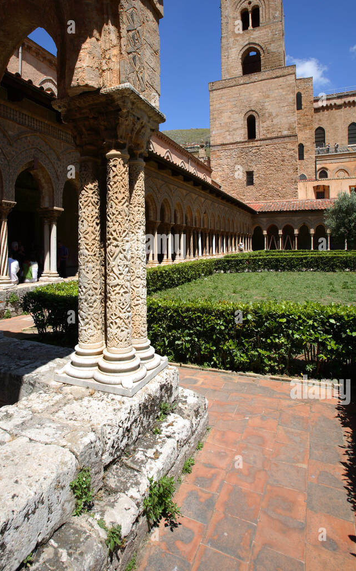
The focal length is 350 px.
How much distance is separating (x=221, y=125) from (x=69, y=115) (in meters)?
36.6

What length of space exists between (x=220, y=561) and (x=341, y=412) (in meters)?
2.40

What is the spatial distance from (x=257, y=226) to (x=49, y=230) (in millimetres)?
27099

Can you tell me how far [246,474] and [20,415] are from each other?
176 centimetres

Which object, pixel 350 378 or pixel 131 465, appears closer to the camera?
pixel 131 465

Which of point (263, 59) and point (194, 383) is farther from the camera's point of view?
point (263, 59)

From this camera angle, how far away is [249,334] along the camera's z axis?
5.00 m

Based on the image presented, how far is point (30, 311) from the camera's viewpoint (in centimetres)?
661

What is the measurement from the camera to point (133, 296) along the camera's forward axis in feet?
10.6

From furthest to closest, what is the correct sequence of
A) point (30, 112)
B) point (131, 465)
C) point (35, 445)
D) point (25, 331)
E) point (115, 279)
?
point (30, 112), point (25, 331), point (115, 279), point (131, 465), point (35, 445)

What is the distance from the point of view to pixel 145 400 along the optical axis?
2811mm

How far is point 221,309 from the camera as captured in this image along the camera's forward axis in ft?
16.7

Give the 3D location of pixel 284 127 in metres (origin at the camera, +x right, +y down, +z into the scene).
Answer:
(9.91, -14.89, 33.39)

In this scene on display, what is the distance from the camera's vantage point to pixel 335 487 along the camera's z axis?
2767 mm

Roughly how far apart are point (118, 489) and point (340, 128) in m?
50.5

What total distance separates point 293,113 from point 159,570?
37194mm

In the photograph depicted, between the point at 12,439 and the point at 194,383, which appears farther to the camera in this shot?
the point at 194,383

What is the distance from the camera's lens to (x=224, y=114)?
35.8 meters

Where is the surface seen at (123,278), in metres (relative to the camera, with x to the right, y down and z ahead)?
(-0.46, -0.06, 2.93)

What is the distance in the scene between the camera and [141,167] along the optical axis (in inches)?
125

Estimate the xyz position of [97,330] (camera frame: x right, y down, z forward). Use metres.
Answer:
(-0.71, 0.39, 3.12)

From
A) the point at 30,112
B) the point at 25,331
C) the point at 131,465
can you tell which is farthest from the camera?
the point at 30,112

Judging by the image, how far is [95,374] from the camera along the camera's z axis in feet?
9.63
